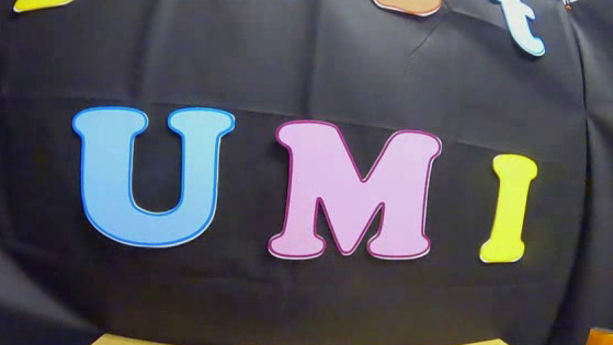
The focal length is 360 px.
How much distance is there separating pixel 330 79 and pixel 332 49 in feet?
0.260

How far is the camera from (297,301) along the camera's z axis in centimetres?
71.1

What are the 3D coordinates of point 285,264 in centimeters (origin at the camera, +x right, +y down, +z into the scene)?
(-4.1, 21.4, 69.5)

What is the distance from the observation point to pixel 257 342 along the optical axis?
0.723 m

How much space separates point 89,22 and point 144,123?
12.44 inches

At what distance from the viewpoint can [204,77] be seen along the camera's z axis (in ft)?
2.154

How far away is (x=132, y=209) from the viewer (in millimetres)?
619

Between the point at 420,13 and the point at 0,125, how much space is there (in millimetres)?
1062

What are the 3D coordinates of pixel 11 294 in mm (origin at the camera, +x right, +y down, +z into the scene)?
(-687, 313, 557)

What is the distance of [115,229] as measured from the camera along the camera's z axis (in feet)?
2.010

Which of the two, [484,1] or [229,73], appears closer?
[229,73]

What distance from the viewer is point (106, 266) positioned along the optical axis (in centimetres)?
63.5

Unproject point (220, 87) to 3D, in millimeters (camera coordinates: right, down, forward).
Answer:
(-167, -195, 663)

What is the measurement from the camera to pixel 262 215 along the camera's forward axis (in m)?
0.680

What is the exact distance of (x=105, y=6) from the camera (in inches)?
23.84

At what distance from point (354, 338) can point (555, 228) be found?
65.0 centimetres

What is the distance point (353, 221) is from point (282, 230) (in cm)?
14.7

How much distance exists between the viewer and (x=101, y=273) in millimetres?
634

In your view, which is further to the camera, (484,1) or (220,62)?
(484,1)

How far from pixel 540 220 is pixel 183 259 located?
89.3 cm

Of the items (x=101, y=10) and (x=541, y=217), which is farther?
(x=541, y=217)
